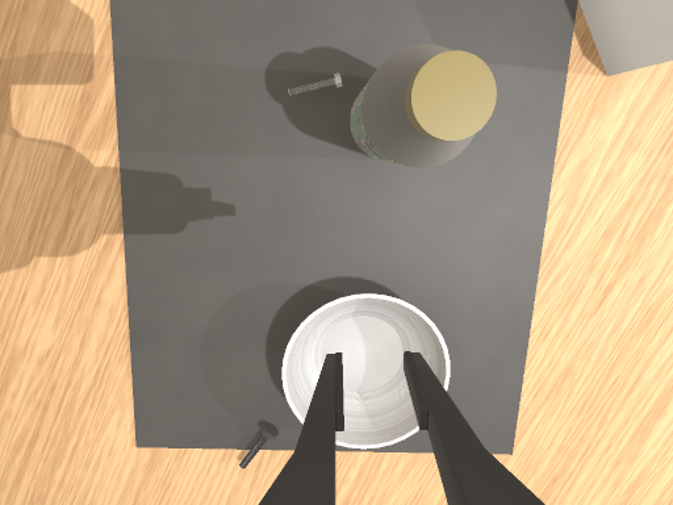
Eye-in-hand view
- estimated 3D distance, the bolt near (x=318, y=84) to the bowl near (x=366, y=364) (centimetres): 21
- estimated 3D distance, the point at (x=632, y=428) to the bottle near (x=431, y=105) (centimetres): 36
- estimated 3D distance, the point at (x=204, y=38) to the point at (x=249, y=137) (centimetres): 7
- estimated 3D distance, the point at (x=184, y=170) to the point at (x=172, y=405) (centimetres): 18
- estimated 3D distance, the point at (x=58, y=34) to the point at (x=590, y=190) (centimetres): 38
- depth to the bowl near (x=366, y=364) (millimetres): 359
